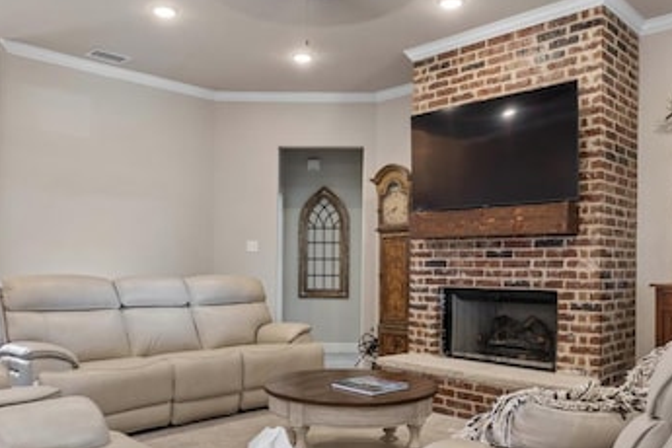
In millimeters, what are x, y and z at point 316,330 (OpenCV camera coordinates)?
(-229, 1265, 7238)

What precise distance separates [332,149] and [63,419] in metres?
4.85

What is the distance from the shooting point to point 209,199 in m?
6.35

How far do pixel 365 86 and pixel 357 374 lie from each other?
136 inches

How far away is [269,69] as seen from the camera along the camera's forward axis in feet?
18.3

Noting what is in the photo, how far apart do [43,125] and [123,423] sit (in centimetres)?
276

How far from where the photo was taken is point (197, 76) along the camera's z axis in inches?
231

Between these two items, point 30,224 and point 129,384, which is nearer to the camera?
point 129,384

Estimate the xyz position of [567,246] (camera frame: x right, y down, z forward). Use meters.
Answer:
(1.51, 0.15, 4.04)

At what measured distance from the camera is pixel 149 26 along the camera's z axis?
4613 millimetres

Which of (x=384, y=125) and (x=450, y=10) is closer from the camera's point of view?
(x=450, y=10)

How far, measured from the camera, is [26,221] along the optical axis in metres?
5.02

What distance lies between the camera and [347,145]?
6.32 meters

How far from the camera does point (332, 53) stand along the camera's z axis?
5099 millimetres

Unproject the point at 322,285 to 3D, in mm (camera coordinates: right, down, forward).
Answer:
(-161, 742, 7327)

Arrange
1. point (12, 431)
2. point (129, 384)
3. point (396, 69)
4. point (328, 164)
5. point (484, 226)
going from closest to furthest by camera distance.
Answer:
point (12, 431) → point (129, 384) → point (484, 226) → point (396, 69) → point (328, 164)

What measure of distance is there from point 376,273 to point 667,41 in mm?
3100

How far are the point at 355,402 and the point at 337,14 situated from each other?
2.68 meters

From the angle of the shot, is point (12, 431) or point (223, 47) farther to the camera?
point (223, 47)

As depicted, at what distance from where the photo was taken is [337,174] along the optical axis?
744 centimetres

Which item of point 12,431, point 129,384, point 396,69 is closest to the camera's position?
point 12,431

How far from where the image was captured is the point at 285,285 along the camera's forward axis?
24.1 feet

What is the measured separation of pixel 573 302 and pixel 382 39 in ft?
7.70
